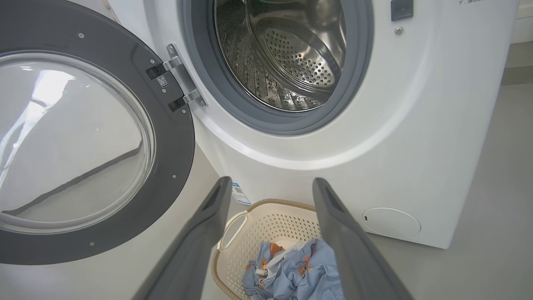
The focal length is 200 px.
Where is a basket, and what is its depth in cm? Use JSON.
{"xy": [280, 222], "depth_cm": 55.9}
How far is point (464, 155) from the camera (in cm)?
26.9
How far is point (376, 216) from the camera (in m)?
0.434
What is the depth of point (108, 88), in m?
0.362
